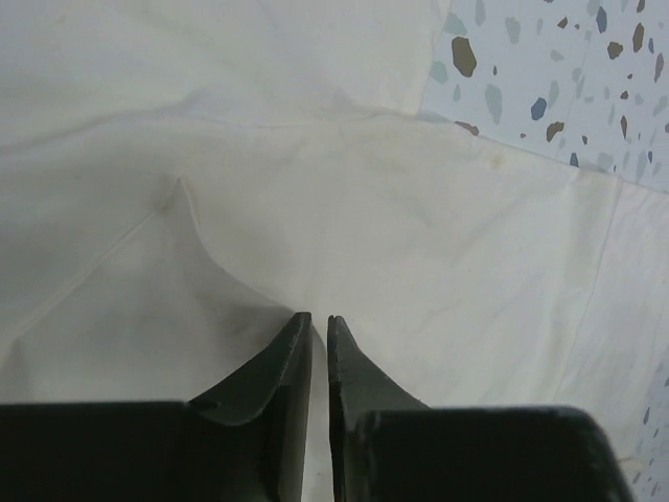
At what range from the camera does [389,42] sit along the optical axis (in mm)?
187

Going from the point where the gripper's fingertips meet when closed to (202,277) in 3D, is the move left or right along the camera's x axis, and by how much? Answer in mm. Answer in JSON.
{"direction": "left", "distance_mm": 44}

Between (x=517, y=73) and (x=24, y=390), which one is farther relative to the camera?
(x=517, y=73)

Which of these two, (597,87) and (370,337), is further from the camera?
(597,87)

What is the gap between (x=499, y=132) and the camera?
23.5cm

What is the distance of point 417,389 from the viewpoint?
0.795 ft

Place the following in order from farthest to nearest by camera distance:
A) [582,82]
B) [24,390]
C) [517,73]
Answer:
[582,82], [517,73], [24,390]

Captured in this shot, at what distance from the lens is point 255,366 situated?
9.4 cm

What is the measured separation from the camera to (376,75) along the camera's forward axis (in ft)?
0.614

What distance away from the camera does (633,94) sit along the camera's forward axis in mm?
300

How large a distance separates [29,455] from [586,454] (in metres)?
0.044

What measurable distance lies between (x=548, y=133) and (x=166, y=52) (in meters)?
0.226

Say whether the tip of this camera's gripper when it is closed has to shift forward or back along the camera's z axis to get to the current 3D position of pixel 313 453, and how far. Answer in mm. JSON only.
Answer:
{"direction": "back", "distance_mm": 101}

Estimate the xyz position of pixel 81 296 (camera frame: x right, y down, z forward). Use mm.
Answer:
(-87, 14, 134)

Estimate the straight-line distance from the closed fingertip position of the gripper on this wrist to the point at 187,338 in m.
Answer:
0.049

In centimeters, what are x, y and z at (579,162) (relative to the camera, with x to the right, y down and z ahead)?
(16.7, -6.4, 28.2)

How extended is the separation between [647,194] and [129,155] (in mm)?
389

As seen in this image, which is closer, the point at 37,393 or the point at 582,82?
the point at 37,393

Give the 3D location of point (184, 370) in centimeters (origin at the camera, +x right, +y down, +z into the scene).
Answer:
(-5.9, 4.3, 15.2)

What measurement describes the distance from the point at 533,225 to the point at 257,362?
231 millimetres

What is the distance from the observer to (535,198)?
0.868 feet

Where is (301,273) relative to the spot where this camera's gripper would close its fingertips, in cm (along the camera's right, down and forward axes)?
(-1.0, -1.6, 3.8)

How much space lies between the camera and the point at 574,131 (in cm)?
27.2

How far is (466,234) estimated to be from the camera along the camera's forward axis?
23.8 cm

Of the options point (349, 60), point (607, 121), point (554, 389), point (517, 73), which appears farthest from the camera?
point (554, 389)

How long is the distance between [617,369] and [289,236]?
36.3 centimetres

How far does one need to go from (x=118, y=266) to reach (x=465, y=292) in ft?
0.616
